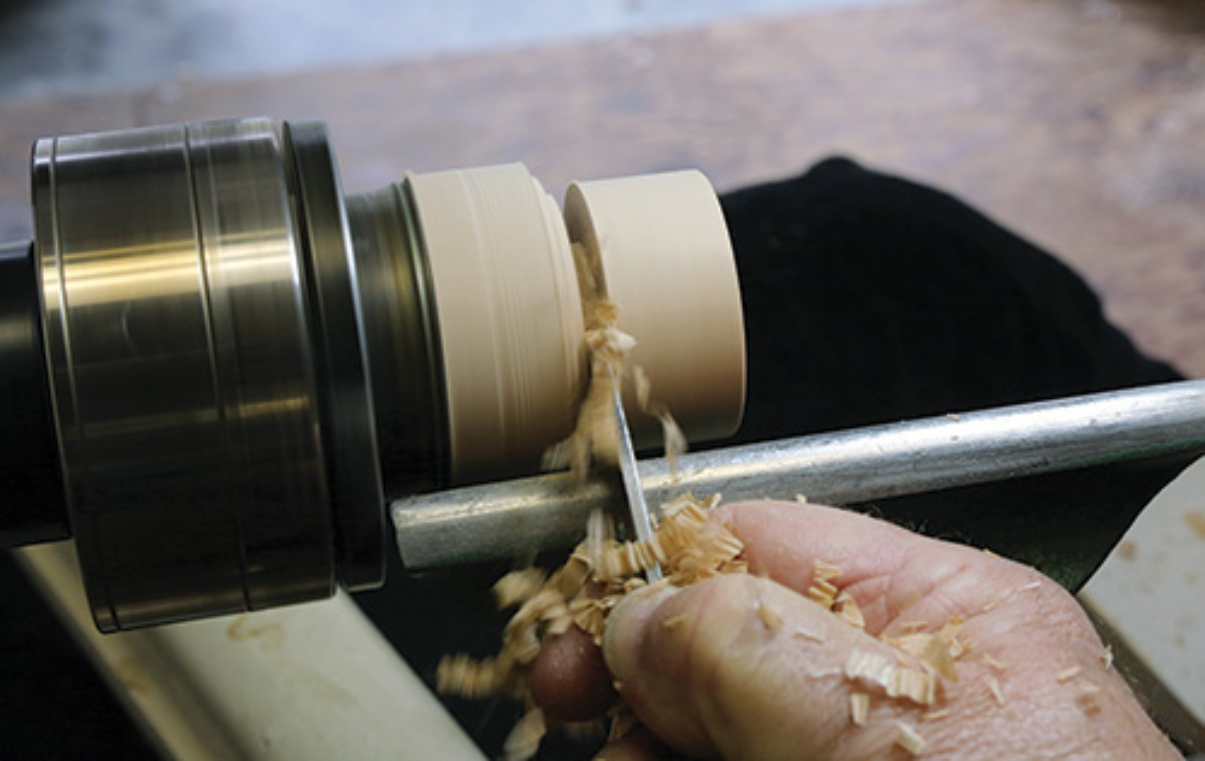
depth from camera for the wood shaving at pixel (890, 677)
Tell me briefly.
The distance between the lens and the wood shaving at pixel (890, 677) is 0.337 meters.
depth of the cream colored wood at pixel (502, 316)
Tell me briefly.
The cream colored wood at pixel (502, 316) sits 0.374 meters from the camera.
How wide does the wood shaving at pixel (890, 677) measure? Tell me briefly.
The width of the wood shaving at pixel (890, 677) is 0.006 meters.
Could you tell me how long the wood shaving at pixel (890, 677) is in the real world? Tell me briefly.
Measured end to end, the wood shaving at pixel (890, 677) is approximately 0.018 meters.
